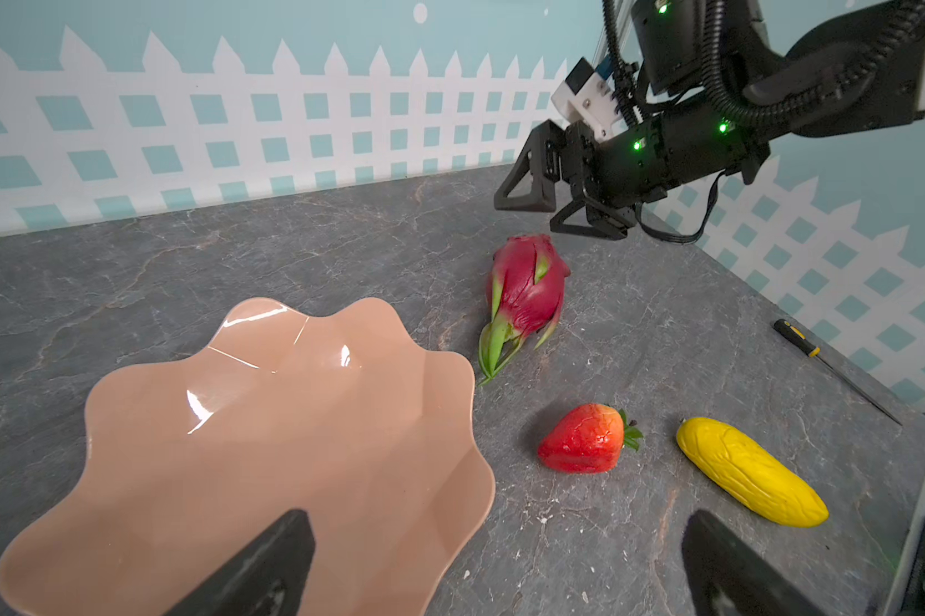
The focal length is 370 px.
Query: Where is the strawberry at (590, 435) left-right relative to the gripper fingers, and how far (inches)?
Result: Close to 3.2 in right.
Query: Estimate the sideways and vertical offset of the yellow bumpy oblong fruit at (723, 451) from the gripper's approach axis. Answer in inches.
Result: The in-plane displacement from the gripper axis to the yellow bumpy oblong fruit at (723, 451) amounts to 8.3 in right and 6.4 in down.
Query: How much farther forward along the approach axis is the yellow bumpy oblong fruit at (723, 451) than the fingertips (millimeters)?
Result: The yellow bumpy oblong fruit at (723, 451) is 189 mm ahead.
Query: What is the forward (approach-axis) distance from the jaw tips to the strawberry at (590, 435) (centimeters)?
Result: 16.8 cm more.
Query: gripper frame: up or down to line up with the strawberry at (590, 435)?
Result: To aim directly at the strawberry at (590, 435), the end effector must shift, in its own frame, down.
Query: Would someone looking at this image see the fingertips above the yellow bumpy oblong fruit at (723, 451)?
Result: No.
